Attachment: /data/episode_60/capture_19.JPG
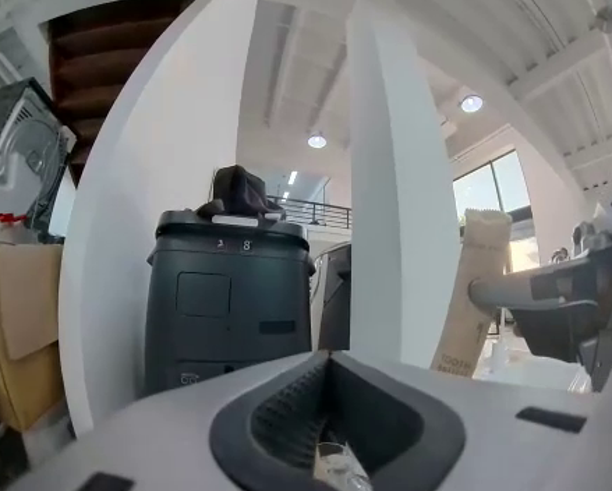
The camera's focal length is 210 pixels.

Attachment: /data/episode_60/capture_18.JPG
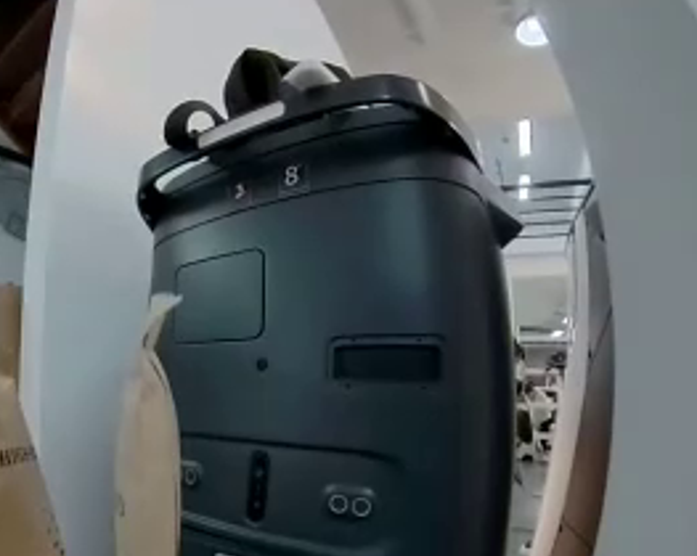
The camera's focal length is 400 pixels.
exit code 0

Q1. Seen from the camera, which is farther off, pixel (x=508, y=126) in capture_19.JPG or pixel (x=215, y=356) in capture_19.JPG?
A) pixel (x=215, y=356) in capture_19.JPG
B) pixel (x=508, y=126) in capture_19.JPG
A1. B

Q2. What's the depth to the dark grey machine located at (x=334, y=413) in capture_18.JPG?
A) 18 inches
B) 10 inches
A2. A

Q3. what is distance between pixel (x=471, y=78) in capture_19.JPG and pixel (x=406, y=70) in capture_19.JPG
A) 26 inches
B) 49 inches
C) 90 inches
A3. B

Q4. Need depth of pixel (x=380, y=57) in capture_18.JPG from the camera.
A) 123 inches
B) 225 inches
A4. B

